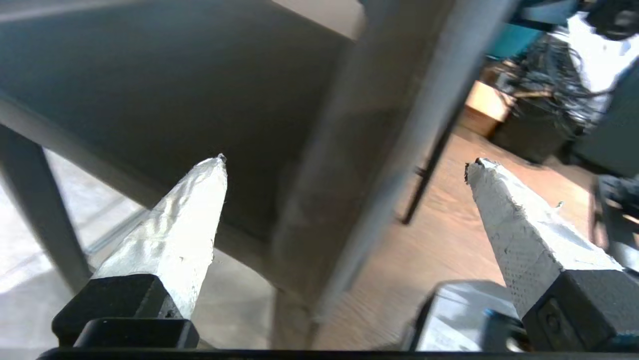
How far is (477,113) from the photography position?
1.460m

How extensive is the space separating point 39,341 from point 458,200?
1262 millimetres

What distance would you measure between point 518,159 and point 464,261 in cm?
80.8

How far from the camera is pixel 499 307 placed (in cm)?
65.1

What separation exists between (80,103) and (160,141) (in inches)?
3.29

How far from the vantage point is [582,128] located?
1.391 metres

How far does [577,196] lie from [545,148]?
263mm

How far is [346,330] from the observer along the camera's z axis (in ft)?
2.517

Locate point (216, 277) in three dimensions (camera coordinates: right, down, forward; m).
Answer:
(-0.250, 0.227, 0.783)

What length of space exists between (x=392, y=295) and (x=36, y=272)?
0.834m

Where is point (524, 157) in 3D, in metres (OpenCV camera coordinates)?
(0.958, -0.121, 1.500)

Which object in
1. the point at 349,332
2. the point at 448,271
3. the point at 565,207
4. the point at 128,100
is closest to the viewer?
the point at 128,100

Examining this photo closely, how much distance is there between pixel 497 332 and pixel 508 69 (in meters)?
1.422

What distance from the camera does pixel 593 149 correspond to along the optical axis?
4.607 ft

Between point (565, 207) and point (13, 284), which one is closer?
point (13, 284)

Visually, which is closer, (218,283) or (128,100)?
(128,100)

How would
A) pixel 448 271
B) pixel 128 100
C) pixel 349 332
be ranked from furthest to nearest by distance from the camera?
pixel 448 271 → pixel 349 332 → pixel 128 100

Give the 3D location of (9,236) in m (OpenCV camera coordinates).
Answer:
(-0.709, 0.120, 0.732)

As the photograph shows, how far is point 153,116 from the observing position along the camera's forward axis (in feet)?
0.980

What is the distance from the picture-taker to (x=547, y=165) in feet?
5.102

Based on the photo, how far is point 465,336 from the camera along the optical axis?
1.945 ft

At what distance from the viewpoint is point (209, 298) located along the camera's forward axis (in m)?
0.740

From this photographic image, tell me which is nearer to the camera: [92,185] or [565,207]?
[92,185]
